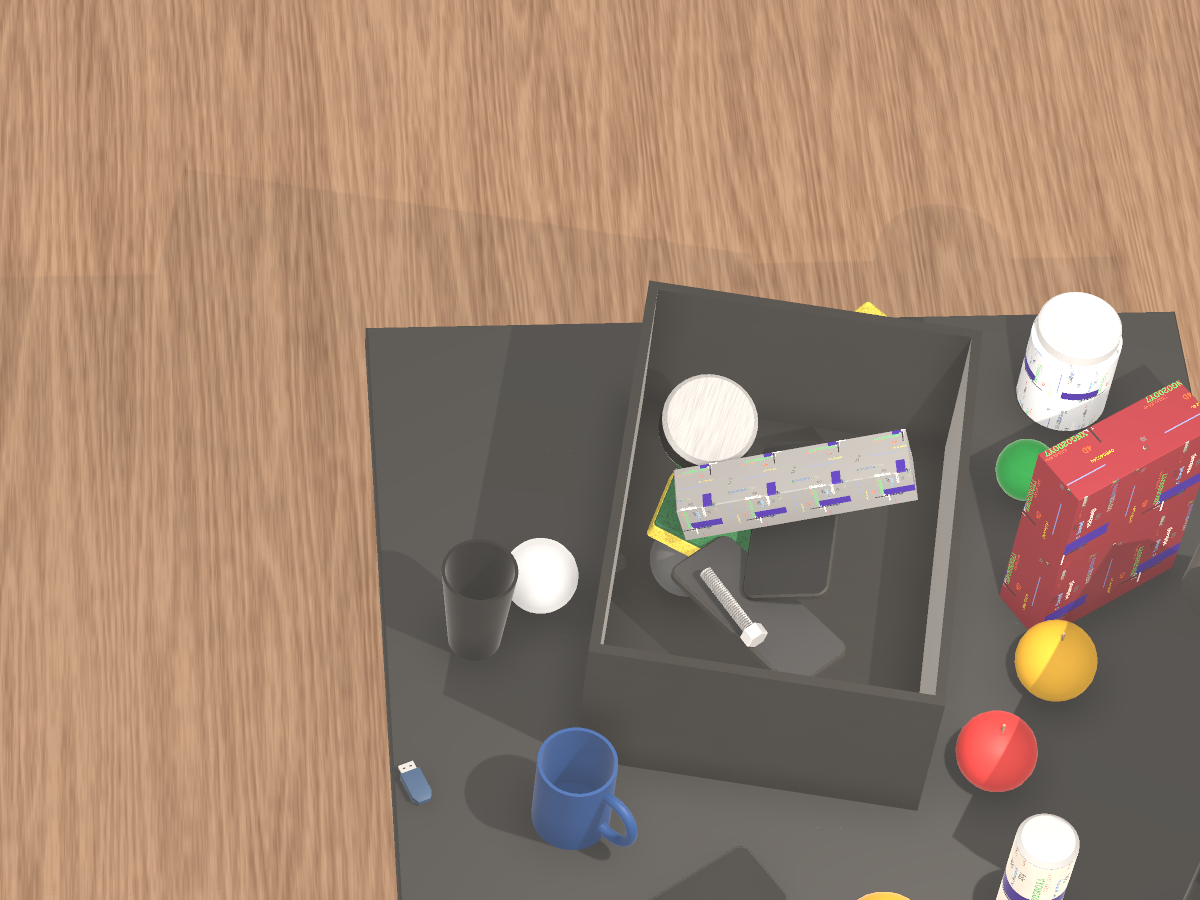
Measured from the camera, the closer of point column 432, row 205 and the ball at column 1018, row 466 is the ball at column 1018, row 466.
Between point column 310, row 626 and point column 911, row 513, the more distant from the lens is point column 310, row 626.
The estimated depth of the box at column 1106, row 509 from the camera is 3.45 metres.
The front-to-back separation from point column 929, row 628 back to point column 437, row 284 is 1.02 metres.
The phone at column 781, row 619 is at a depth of 3.46 metres.
